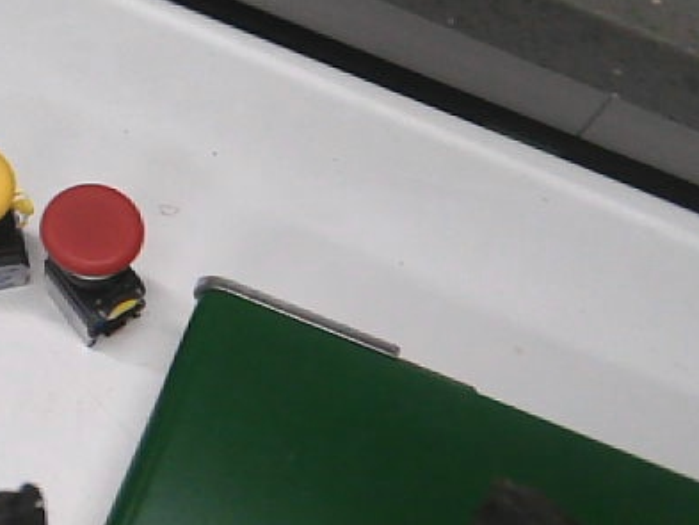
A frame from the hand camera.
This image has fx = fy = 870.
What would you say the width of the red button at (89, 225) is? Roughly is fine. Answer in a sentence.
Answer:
The real width of the red button at (89, 225) is roughly 4 cm.
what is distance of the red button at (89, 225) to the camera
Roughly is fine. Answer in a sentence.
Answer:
The red button at (89, 225) has a depth from the camera of 32 cm.
